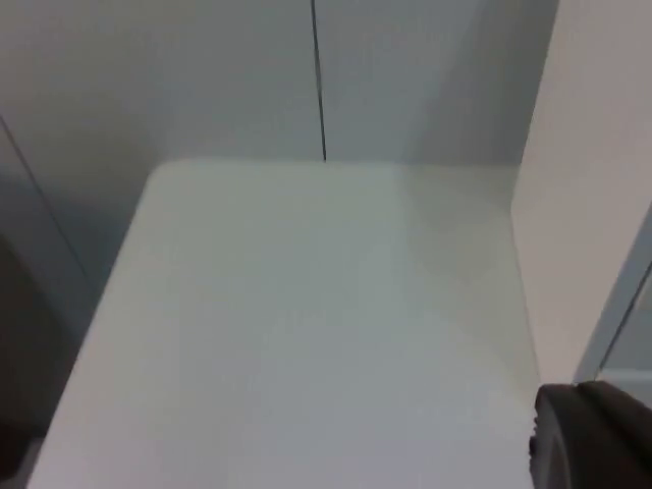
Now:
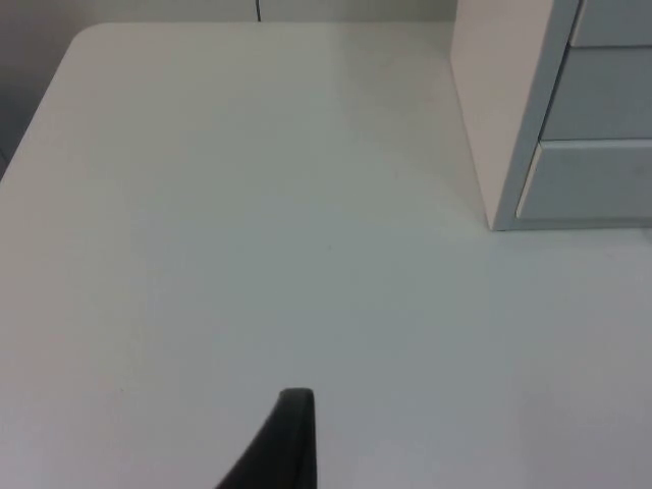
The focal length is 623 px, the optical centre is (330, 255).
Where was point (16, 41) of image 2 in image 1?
[98, 172]
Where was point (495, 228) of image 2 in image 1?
hidden
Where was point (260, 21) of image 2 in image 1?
[325, 161]
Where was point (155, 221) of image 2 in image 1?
[221, 392]
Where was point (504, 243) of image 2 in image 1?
hidden
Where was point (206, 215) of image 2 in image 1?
[269, 387]
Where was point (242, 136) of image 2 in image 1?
[306, 294]
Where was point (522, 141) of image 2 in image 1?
[583, 363]
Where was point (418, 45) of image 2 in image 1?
[479, 192]
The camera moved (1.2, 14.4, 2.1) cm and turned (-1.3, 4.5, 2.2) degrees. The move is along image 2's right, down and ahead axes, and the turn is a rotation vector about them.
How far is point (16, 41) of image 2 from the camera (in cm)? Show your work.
In image 1: (98, 172)
Lens distortion: small
With the camera's turn undone = (98, 172) rotated by (1.3, -4.5, -2.2) degrees = (36, 165)
Disparity in y = 165 - 41 = 124 px
Pixels from centre = 165 - 255 = -90 px
Depth = (focal length * move down - pixels from centre * move ahead) / disparity = (623 * 14.4 - (-90) * 2.1) / 124 = (8971.2 - (-189)) / 124 = 9160.2 / 124 = 73.9 cm
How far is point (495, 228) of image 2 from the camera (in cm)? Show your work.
In image 1: hidden, so can't triangulate
Depth by eye: about 52.2 cm
